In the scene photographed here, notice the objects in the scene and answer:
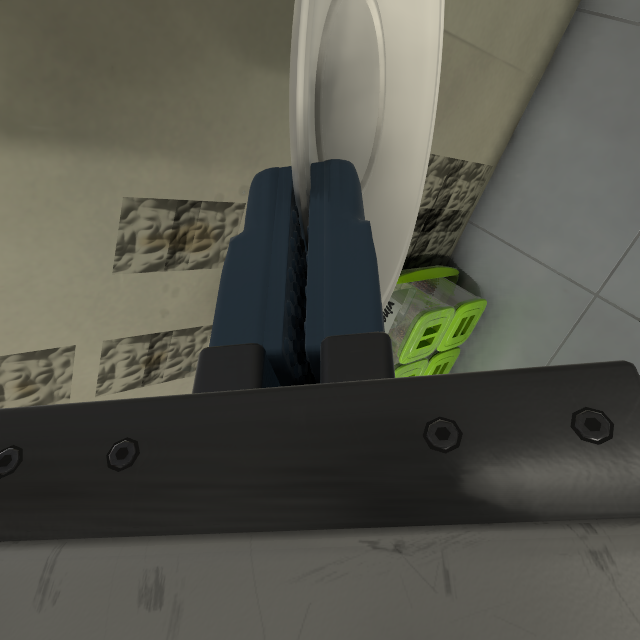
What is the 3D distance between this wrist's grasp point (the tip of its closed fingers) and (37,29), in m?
0.222

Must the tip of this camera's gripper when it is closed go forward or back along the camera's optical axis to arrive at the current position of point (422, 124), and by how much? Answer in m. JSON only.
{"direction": "forward", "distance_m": 0.087}

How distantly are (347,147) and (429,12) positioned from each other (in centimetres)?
7.6

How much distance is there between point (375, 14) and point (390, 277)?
93 millimetres

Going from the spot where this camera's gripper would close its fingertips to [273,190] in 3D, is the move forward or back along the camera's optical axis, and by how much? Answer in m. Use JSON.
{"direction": "back", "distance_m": 0.021}

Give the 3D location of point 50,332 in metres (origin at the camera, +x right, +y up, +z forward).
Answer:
(-0.192, -0.009, 0.353)

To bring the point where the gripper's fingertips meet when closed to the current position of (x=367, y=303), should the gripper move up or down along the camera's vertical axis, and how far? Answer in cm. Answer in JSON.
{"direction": "down", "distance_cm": 2.2}

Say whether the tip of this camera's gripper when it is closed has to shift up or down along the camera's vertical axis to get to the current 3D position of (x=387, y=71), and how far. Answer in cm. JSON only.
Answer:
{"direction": "up", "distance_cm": 6.9}

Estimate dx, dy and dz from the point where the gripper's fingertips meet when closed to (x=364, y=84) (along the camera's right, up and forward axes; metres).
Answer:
(0.016, 0.056, 0.040)

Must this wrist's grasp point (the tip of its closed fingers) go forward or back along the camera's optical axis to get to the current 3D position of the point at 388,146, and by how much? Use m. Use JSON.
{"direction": "forward", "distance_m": 0.072}

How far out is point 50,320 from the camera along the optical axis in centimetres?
34.8

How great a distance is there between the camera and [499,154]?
1.984 ft

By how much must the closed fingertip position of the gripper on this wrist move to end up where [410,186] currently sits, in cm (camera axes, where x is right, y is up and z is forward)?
(4.1, 3.4, 8.9)

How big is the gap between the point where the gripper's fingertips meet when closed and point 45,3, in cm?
22.2

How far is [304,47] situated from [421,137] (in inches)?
5.45

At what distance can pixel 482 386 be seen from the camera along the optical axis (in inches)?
2.58

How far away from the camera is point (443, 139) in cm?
51.6

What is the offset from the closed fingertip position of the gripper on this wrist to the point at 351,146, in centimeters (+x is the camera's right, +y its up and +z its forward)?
(1.2, 3.4, 3.9)

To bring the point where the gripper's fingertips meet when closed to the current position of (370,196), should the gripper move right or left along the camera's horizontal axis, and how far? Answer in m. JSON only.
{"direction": "right", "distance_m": 0.021}

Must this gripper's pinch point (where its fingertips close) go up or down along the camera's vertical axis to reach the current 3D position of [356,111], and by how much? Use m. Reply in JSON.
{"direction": "up", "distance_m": 0.045}
